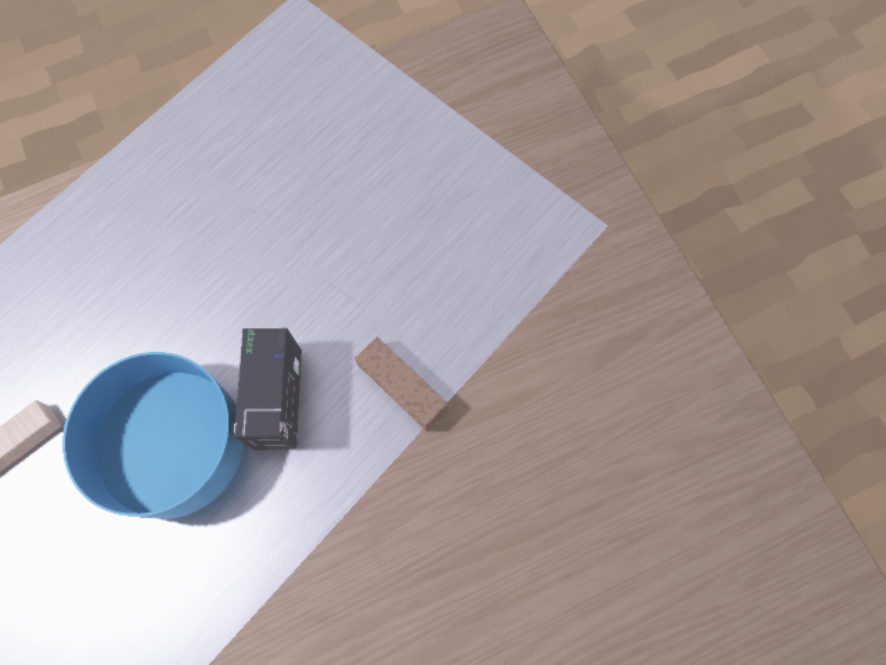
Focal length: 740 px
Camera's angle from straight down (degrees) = 19°
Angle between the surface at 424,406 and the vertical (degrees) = 90°
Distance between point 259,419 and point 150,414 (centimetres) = 11.2 centimeters
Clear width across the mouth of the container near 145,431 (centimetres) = 11.4 centimeters
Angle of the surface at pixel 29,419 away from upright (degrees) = 90°
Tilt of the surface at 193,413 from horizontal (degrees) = 0°
